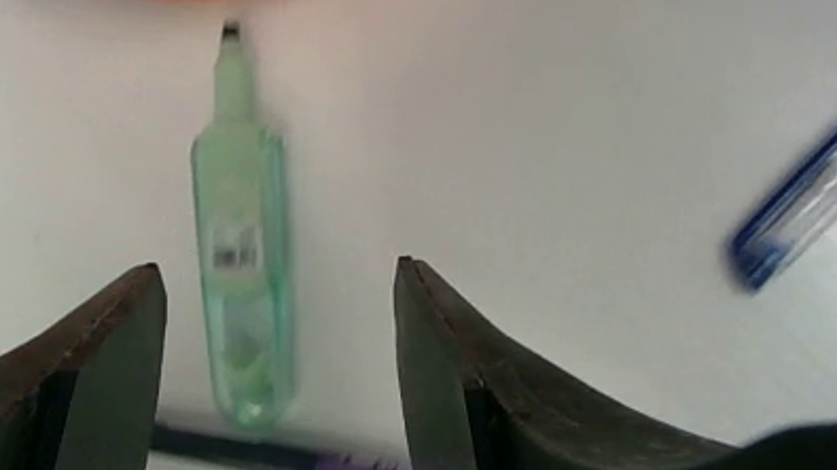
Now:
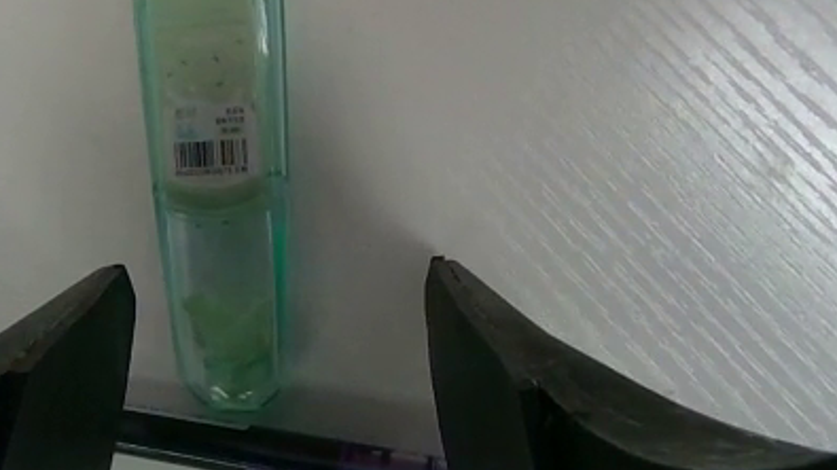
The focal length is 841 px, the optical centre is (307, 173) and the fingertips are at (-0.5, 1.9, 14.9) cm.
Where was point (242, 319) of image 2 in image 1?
[255, 363]
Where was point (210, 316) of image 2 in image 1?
[236, 362]
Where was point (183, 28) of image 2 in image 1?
[219, 178]
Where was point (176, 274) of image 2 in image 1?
[215, 335]
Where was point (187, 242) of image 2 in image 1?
[222, 314]
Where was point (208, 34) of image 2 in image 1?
[234, 182]
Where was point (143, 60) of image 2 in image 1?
[196, 199]
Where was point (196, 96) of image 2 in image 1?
[226, 220]
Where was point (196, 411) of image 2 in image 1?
[223, 430]
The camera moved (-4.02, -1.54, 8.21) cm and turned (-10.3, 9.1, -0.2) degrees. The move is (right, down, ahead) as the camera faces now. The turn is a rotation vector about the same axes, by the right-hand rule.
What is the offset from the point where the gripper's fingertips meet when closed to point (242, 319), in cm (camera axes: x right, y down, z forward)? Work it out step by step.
Match in image 1: (255, 363)
Lens distortion: small
Without the rotation = (255, 363) rotated by (10.3, -9.1, 0.2) degrees = (121, 210)
Parallax in x = 121 − 242 = -121 px
Pixels from centre = 121 − 307 = -186 px
Depth = (focal length × move right − pixels from centre × move ahead) / parallax = (841 × (-4.02) − (-186) × 8.21) / (-121) = (-3380.82 − (-1527.06)) / (-121) = -1853.76 / (-121) = 15.3 cm
Right of the camera = (x − centre x) × depth / focal length = (242 − 307) × 15.3 / 841 = -1.2 cm
Down from the camera = (y − centre y) × depth / focal length = (319 − 173) × 15.3 / 841 = 2.7 cm
Offset = (right, down, depth) − fingertips = (-1.2, 2.7, 15.3) − (-0.5, 1.9, 14.9) = (-0.7, 0.8, 0.4) cm
Between the fingers? yes
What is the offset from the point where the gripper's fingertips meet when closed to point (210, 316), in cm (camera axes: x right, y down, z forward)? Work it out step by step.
Match in image 1: (236, 362)
Lens distortion: small
Without the rotation = (236, 362) rotated by (10.3, -9.1, 0.2) degrees = (101, 210)
Parallax in x = 101 − 210 = -109 px
Pixels from centre = 101 − 307 = -206 px
Depth = (focal length × move right − pixels from centre × move ahead) / parallax = (841 × (-4.02) − (-206) × 8.21) / (-109) = (-3380.82 − (-1691.26)) / (-109) = -1689.56 / (-109) = 15.5 cm
Right of the camera = (x − centre x) × depth / focal length = (210 − 307) × 15.5 / 841 = -1.8 cm
Down from the camera = (y − centre y) × depth / focal length = (316 − 173) × 15.5 / 841 = 2.6 cm
Offset = (right, down, depth) − fingertips = (-1.8, 2.6, 15.5) − (-0.5, 1.9, 14.9) = (-1.3, 0.7, 0.6) cm
Between the fingers? yes
